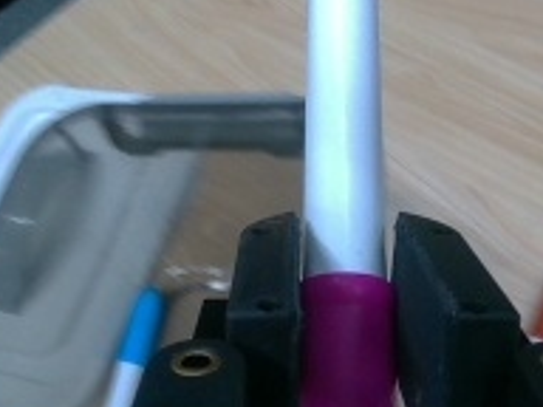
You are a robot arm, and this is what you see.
Q: How much more remote from the camera is point column 24, row 1 than point column 346, row 363, in mm? Just the number.
A: 1254
Q: Out of point column 419, row 111 and point column 199, row 21, which is closer in?
A: point column 419, row 111
Q: Point column 111, row 374 or point column 352, row 281: which one is nearer the camera?
A: point column 352, row 281
